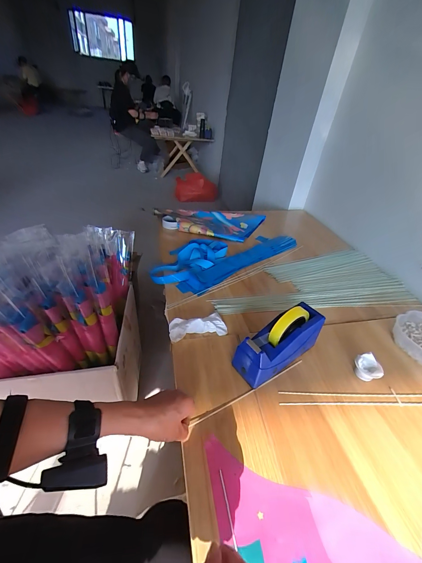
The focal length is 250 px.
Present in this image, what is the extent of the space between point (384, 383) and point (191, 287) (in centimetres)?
51.3

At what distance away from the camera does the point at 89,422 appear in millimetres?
309

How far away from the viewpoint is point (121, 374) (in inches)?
25.71

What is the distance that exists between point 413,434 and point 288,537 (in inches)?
11.81

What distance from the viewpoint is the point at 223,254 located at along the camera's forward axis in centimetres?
90.4

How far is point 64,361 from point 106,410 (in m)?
0.354

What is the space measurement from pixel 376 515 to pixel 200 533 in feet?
0.828

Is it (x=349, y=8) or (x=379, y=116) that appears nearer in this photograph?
(x=349, y=8)

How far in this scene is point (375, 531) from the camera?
343 mm

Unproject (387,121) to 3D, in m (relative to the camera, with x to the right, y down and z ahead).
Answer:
(0.923, -0.834, 1.303)

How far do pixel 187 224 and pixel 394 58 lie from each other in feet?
3.718

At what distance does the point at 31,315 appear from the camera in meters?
0.528

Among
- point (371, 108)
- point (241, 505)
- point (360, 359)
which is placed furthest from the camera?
point (371, 108)

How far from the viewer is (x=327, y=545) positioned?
1.078ft

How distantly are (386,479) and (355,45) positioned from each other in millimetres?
1416

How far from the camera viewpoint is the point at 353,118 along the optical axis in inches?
50.85

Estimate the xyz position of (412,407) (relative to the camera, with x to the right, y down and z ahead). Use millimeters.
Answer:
(397, 249, 494)

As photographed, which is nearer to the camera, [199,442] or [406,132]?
[199,442]

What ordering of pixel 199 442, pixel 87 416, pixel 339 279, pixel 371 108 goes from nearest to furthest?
1. pixel 87 416
2. pixel 199 442
3. pixel 339 279
4. pixel 371 108

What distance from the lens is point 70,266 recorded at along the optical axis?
59.8cm

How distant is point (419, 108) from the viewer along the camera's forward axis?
1.237 m

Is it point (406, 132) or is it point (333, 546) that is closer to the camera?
point (333, 546)

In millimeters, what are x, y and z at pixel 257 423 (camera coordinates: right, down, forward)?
(83, 253, 444)
